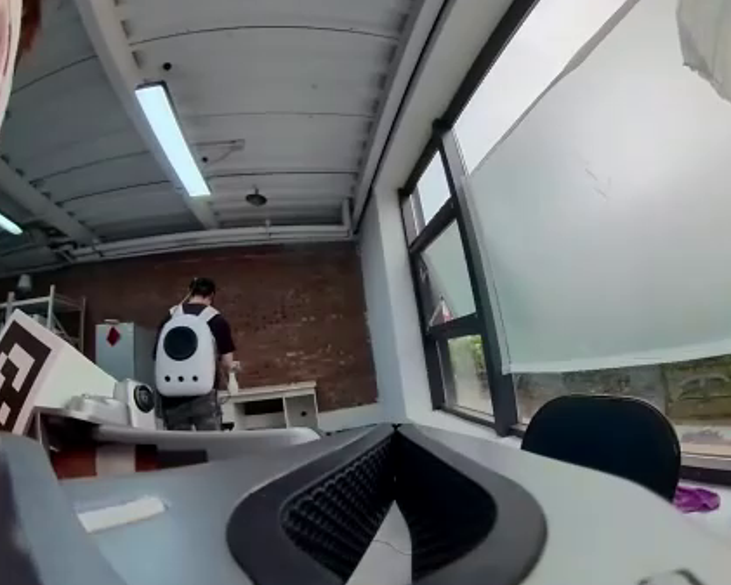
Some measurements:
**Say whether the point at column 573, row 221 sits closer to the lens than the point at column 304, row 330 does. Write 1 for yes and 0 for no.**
1

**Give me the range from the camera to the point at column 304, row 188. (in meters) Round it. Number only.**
2.8

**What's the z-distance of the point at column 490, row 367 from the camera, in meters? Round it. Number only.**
1.3

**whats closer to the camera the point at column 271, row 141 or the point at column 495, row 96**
point at column 495, row 96

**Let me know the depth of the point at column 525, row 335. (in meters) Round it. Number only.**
1.2

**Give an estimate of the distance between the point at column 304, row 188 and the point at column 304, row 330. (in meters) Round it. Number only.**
1.6

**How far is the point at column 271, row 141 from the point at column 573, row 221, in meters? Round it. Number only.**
2.3

